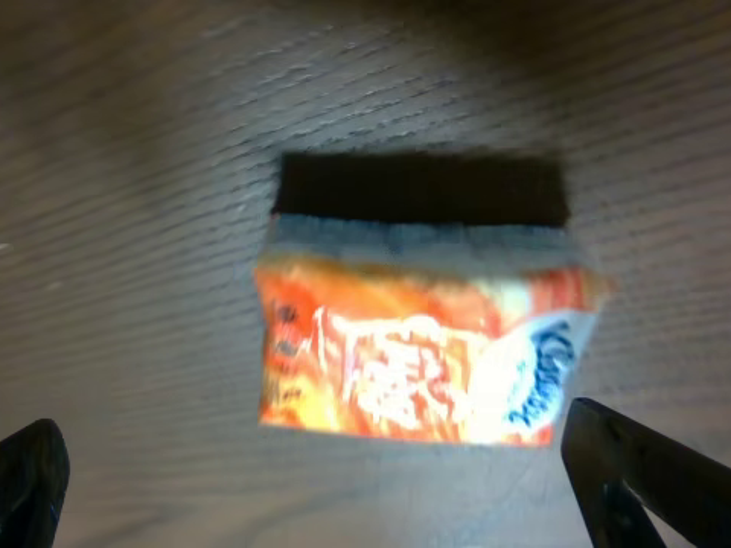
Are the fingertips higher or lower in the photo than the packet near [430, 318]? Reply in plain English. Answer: The fingertips are lower in the photo.
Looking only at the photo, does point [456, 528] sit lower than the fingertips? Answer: Yes.
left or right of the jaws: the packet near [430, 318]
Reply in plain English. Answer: In this image, the packet near [430, 318] sits on the gripper's right.
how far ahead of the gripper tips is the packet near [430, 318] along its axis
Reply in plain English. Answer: Along the gripper's pointing direction, the packet near [430, 318] lies ahead of the fingertips by 1.5 cm.
